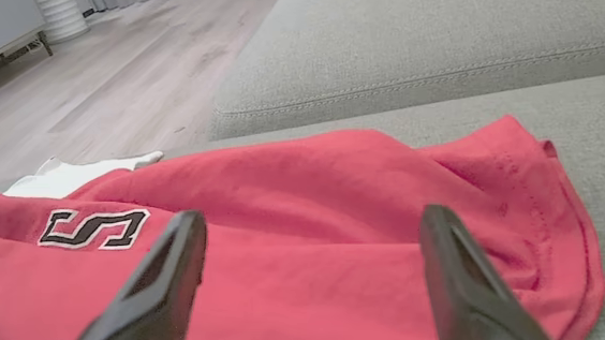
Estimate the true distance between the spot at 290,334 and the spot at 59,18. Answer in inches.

About 134.9 inches

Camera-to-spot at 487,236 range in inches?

About 7.7 inches

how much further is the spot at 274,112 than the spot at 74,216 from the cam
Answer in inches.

About 10.4 inches

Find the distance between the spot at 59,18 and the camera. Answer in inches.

About 123.9 inches

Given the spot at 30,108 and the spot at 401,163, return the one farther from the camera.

The spot at 30,108

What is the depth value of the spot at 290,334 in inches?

About 7.1 inches

